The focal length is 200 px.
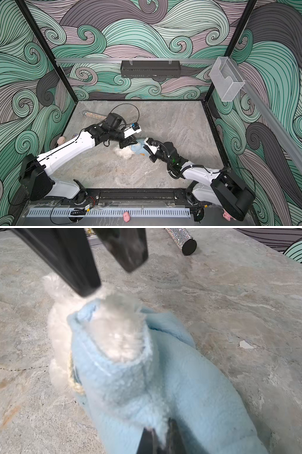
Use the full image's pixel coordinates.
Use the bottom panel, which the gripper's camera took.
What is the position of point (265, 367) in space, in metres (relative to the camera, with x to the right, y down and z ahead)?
(0.157, 0.033, 0.270)

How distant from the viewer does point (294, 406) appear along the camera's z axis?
239 mm

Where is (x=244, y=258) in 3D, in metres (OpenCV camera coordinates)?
(0.222, -0.186, 0.444)

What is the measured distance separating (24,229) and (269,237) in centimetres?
62.7

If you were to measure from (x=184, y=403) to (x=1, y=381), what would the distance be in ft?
0.818

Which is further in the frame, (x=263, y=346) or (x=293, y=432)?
(x=263, y=346)

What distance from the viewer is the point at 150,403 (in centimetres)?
9.2

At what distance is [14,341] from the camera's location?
291mm

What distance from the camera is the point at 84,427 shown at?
0.740ft

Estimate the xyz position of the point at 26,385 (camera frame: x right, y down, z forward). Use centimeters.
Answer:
(-14.8, 4.8, 25.3)

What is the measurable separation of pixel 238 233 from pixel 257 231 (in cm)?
5.9

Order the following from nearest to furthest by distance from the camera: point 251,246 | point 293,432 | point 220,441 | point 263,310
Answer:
point 220,441 < point 293,432 < point 263,310 < point 251,246

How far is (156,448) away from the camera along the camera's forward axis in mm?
81

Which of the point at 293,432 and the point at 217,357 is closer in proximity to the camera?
the point at 293,432

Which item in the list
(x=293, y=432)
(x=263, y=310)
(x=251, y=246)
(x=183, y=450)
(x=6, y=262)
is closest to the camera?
(x=183, y=450)

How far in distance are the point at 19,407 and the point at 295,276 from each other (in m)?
0.528

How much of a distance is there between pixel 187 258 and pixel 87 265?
1.383 feet

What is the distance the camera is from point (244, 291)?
0.369 metres

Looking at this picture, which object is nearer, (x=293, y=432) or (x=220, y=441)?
(x=220, y=441)

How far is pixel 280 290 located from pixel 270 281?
0.095 feet

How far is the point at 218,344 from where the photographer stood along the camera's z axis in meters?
0.292

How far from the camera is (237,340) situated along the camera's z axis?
29.8 cm

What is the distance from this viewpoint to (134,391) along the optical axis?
0.088 m
